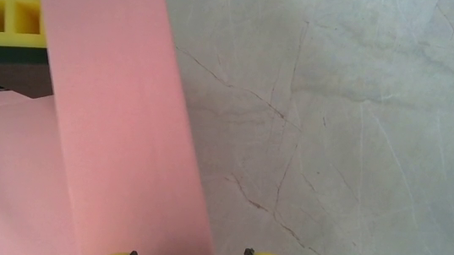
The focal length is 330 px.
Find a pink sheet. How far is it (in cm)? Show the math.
Location: (135, 191)
Edge pixels: (67, 174), (193, 152)
Size in pixels = √((193 - 67)² + (174 - 152)²) = 128 px
Real size ≈ 3.9 cm
Distance = focal length × real size / size in pixels = 330 × 3.9 / 128 = 10.1 cm
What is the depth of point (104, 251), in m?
0.096
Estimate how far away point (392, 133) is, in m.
0.180
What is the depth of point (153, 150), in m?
0.105
